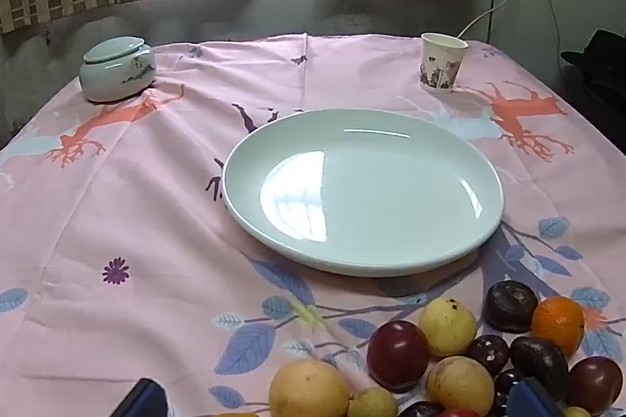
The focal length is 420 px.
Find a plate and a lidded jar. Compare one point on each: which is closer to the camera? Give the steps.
Plate: at (268, 157), depth: about 41.3 cm
Lidded jar: at (117, 69), depth: about 54.5 cm
Compare the depths: 41.3 < 54.5
Closer: plate
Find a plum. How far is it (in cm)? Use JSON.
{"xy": [398, 355], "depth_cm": 24.0}
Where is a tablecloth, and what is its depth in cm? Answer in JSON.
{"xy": [119, 211], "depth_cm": 37.3}
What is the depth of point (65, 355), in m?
0.25
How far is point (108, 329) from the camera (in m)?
0.28
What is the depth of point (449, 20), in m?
1.16
